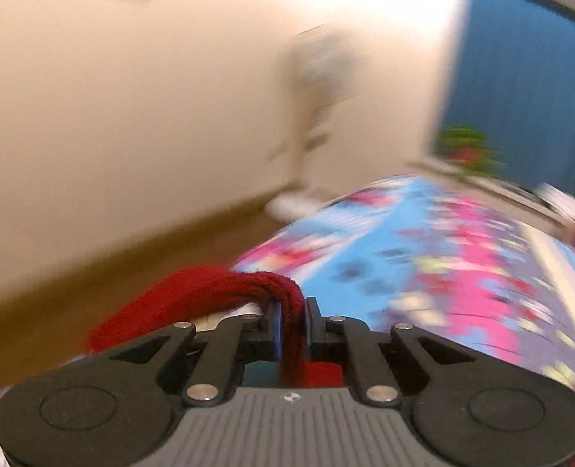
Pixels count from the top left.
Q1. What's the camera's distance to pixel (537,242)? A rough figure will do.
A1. 89 cm

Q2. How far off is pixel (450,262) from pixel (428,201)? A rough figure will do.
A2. 46 cm

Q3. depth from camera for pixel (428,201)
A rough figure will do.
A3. 98 cm

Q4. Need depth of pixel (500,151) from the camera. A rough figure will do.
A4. 184 cm

